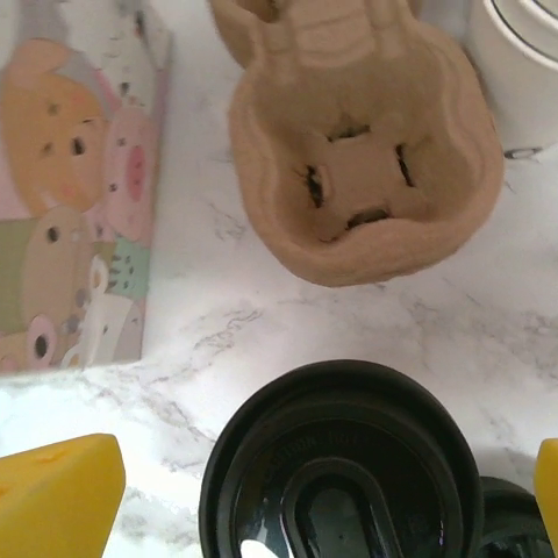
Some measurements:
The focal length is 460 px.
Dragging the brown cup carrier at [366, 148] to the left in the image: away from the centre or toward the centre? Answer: toward the centre
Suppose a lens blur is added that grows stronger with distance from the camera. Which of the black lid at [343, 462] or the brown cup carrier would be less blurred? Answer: the black lid
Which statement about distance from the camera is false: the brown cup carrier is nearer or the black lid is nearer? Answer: the brown cup carrier is nearer
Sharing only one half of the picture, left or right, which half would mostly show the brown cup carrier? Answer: right
